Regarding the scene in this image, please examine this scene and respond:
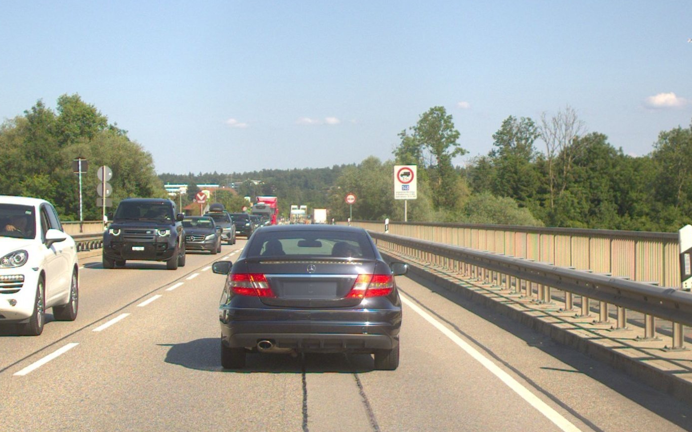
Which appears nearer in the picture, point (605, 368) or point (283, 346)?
point (283, 346)

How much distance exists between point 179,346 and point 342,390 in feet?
15.1

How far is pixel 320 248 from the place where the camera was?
14807 millimetres

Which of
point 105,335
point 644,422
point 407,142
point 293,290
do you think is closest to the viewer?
point 644,422

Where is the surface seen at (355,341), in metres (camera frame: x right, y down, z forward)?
(0.08, 1.09, 14.89)

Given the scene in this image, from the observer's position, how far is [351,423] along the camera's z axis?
38.6 feet

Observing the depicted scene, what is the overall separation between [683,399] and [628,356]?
290 centimetres

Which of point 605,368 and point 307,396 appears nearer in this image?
point 307,396

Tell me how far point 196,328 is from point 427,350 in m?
3.90

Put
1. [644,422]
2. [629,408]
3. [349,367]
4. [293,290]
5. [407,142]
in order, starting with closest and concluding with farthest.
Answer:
1. [644,422]
2. [629,408]
3. [293,290]
4. [349,367]
5. [407,142]

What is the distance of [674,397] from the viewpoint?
45.0ft

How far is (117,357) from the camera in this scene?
16.8m

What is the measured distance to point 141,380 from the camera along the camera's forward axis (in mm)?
14645

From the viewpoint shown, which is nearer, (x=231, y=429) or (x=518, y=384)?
(x=231, y=429)

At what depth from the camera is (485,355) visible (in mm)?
17401

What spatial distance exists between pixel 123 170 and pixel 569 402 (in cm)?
5439

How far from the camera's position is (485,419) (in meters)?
12.2

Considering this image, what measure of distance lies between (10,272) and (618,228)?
10630 mm

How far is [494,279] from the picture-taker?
32.0 m

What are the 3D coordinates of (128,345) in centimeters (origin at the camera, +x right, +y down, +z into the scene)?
(-233, 138, 1819)

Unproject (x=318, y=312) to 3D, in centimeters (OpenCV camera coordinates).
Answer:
(-23, 82, 1462)

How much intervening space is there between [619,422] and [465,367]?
401cm

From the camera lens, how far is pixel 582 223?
3023cm
